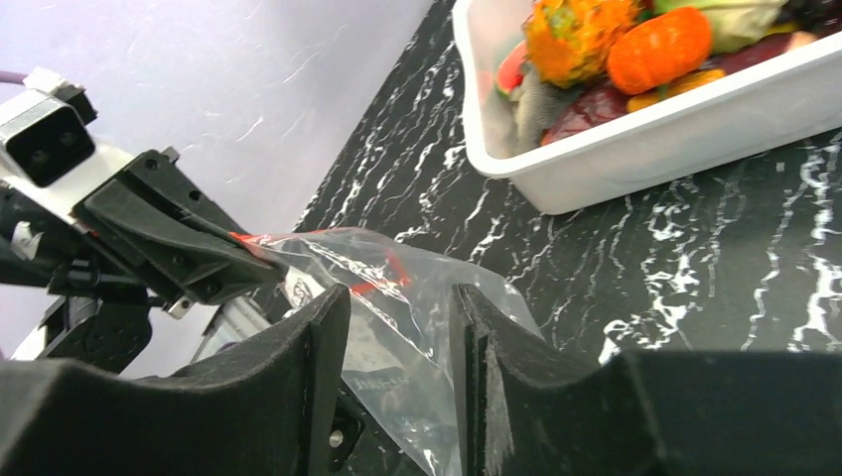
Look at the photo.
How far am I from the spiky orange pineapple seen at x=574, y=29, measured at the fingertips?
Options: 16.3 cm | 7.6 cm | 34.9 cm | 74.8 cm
34.9 cm
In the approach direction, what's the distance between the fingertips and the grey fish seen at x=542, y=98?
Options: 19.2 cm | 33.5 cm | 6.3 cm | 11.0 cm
33.5 cm
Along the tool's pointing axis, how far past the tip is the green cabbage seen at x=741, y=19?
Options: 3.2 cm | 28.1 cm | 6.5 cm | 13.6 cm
28.1 cm
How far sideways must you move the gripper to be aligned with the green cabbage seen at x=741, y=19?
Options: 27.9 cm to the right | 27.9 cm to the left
27.9 cm to the right
